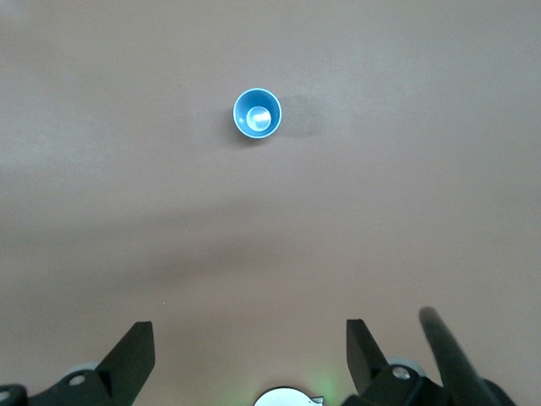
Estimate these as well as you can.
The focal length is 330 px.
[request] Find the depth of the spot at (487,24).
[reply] 0.604m
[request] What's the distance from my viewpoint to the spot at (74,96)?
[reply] 0.627m
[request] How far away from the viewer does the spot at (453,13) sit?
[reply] 0.601m
